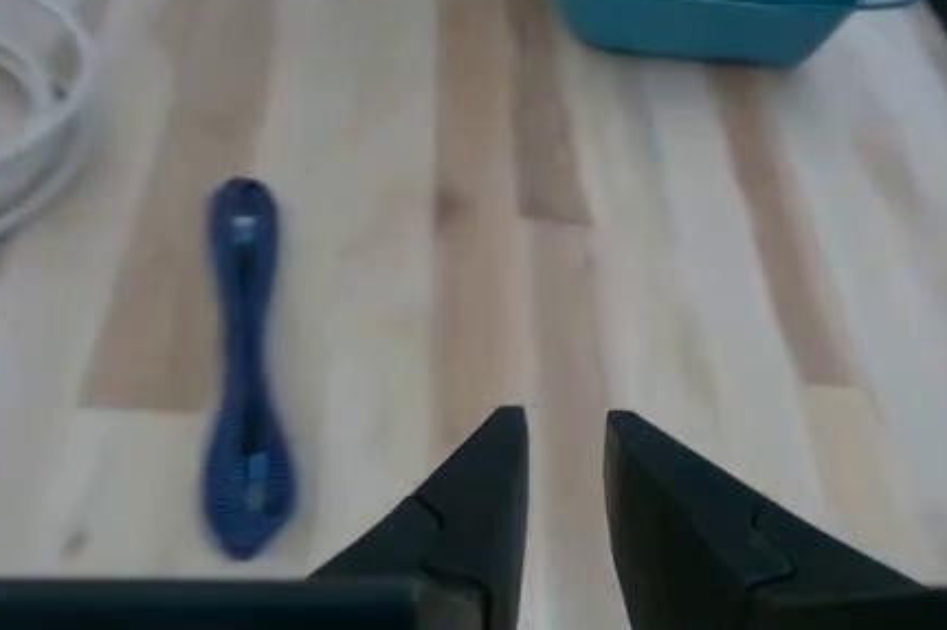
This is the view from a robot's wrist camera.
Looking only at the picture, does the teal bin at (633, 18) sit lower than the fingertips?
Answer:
no
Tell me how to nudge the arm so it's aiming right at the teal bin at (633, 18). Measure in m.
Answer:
right by 0.067, up by 0.075
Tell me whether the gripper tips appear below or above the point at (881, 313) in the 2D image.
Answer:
below
